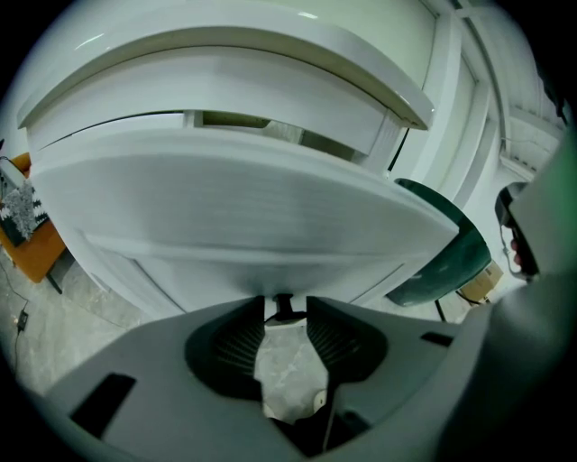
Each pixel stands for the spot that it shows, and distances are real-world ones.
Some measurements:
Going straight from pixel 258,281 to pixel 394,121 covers thirty centimetres.
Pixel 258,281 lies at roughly nine centimetres from the camera.
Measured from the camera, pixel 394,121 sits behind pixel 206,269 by eight centimetres.
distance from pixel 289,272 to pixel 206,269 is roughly five centimetres
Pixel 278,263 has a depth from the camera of eight centimetres.
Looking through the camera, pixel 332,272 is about ten centimetres away.
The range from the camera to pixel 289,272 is nine centimetres.
